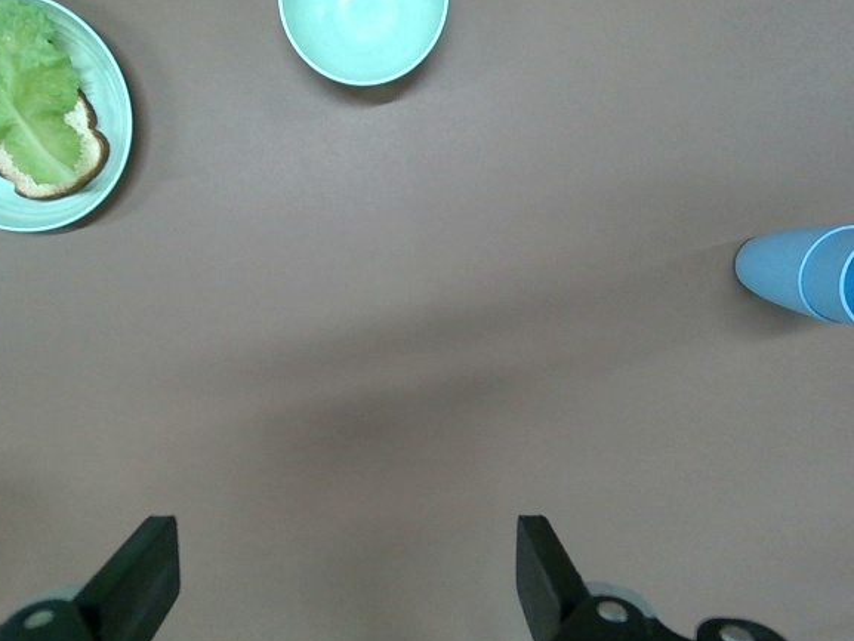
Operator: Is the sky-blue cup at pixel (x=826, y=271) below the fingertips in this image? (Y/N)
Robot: N.
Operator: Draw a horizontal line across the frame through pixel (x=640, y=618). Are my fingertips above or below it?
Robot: Above.
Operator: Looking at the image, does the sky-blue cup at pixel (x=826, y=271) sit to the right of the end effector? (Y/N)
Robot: Y
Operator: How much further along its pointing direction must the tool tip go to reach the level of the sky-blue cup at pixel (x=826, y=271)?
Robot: 27.4 cm.
